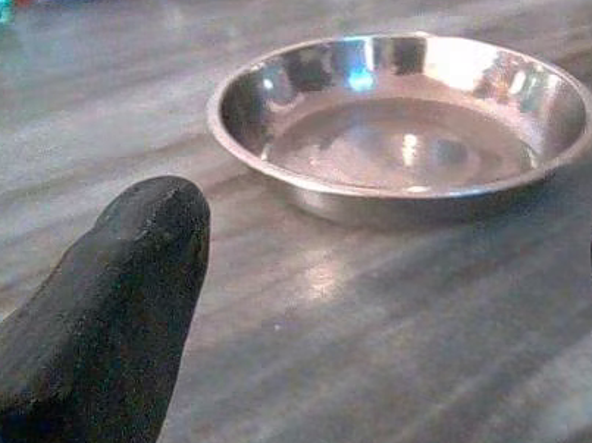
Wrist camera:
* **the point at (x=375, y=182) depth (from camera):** 23.3 cm.
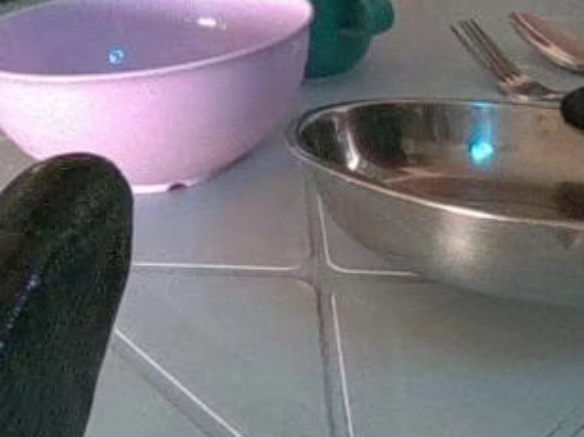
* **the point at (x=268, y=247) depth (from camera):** 27.7 cm.
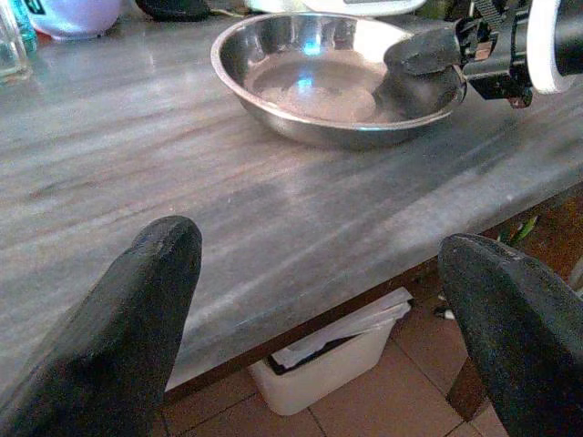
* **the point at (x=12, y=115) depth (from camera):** 24.8 cm.
